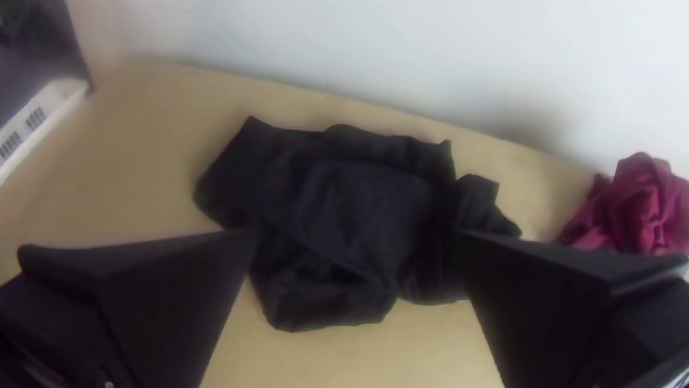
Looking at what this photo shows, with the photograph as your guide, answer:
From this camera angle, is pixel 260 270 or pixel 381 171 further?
pixel 381 171

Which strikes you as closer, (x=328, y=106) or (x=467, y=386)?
(x=467, y=386)

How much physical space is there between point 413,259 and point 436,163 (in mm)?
131

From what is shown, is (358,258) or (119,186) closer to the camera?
(358,258)

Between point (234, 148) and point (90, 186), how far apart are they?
0.897 ft

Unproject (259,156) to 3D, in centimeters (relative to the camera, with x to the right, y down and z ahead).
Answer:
(-10.0, -4.4, 36.6)

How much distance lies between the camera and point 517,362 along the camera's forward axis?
67mm

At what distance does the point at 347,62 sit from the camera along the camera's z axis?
1.954 feet

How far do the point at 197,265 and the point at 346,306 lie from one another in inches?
8.90

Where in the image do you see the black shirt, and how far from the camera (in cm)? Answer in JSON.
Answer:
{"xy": [346, 213], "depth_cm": 32.0}

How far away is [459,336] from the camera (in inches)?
10.71

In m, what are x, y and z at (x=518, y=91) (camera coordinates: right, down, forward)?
(0.315, -0.179, 0.492)

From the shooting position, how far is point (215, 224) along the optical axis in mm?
357

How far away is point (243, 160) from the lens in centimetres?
36.5

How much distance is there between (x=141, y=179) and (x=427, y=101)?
0.528m

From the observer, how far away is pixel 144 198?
37.9cm

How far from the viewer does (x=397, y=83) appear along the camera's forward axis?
0.589 metres

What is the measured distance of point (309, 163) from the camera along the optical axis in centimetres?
35.9
